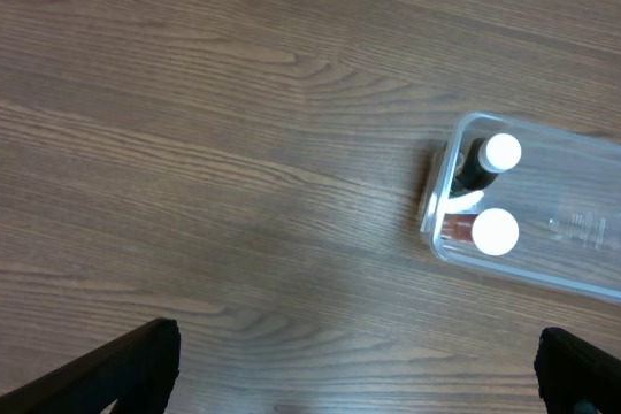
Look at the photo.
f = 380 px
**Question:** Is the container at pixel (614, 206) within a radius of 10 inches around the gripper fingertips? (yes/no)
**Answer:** no

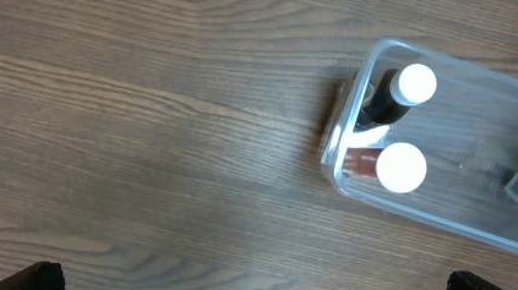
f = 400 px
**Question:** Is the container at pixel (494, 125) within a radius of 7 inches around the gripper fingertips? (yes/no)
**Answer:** no

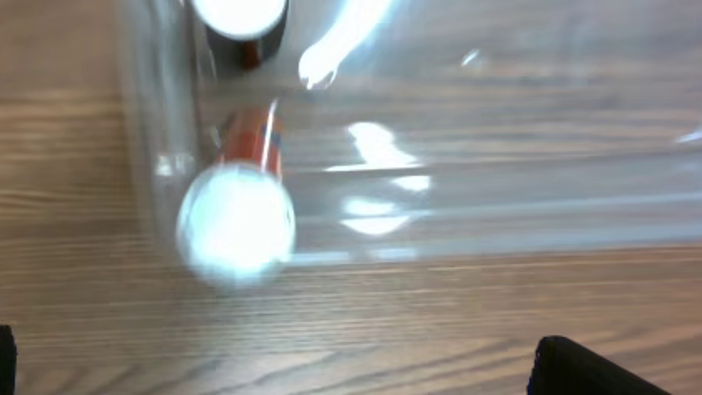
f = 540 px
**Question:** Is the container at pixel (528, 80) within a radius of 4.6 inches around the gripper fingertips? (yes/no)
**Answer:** no

